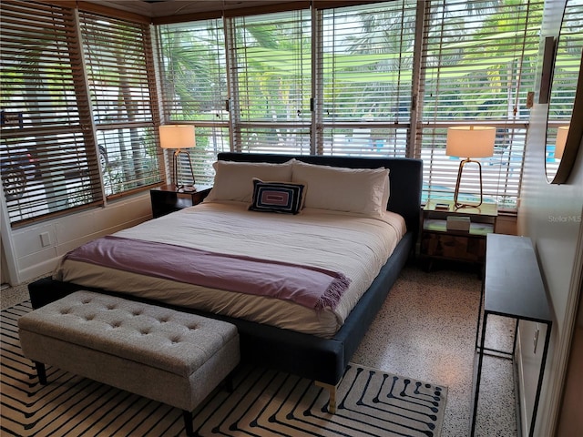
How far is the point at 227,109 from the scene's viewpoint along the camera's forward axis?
465 cm

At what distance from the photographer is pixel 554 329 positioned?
56.7 inches

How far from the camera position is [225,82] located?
15.1 ft

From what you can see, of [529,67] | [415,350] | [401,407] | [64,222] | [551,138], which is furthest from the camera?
[64,222]

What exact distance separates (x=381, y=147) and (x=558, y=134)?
2.57 m

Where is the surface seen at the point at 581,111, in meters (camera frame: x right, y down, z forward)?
(0.87, -0.32, 1.23)

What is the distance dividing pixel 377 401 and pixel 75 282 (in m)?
1.97

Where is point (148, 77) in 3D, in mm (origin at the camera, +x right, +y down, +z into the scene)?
(-1684, -1663, 4820)

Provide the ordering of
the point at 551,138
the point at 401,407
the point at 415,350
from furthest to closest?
the point at 415,350, the point at 401,407, the point at 551,138

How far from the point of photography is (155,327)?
1997 mm

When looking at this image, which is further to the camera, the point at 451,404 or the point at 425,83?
the point at 425,83

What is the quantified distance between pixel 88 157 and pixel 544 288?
4037mm

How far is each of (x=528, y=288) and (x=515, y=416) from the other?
76 cm

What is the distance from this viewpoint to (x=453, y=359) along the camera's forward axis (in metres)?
2.44

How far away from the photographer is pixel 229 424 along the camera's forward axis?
1966 millimetres

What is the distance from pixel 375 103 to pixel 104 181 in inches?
115

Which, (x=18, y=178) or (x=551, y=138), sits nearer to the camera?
(x=551, y=138)

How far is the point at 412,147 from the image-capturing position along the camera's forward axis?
3918 mm

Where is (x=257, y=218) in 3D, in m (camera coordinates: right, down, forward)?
(-0.29, 0.00, 3.41)

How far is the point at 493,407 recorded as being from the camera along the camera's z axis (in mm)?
2057

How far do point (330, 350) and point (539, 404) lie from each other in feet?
2.78

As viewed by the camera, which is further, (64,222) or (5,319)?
(64,222)

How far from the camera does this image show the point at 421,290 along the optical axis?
3.34m
